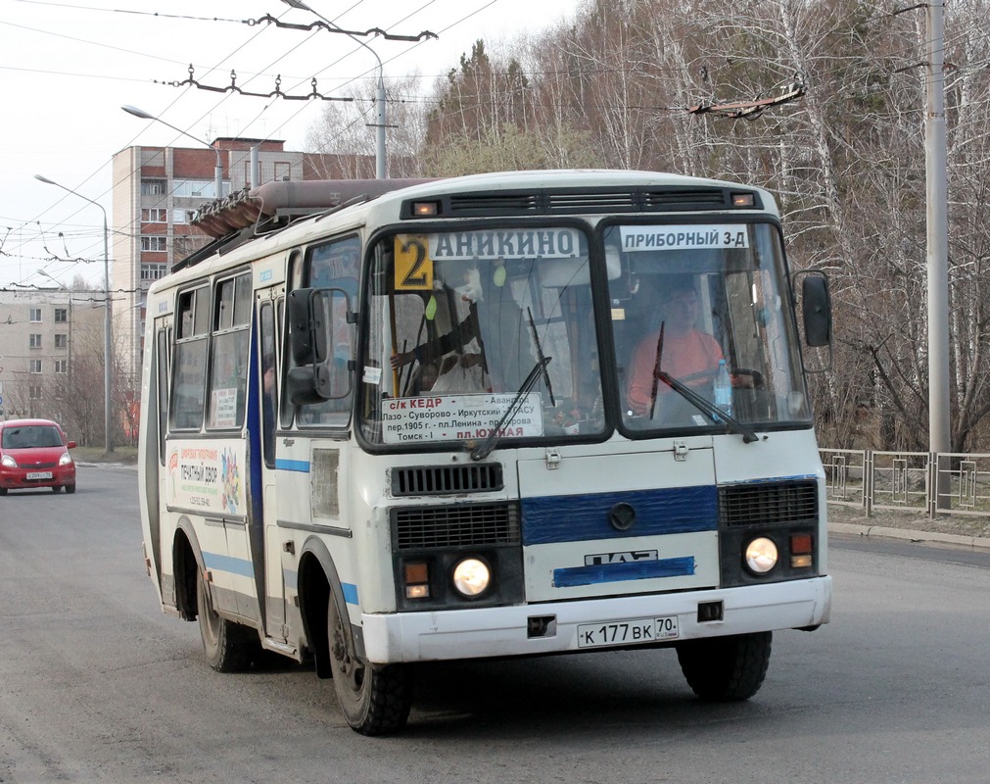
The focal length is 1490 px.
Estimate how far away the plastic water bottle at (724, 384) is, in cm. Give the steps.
Edges: (723, 359), (726, 414)
Physical span ≈ 26.2 cm
Span in the image = √((726 − 723)² + (414 − 359)²) = 55 px
Depth = focal length × physical span ÷ span in the image = 1490 × 26.2 ÷ 55 = 709.8 cm
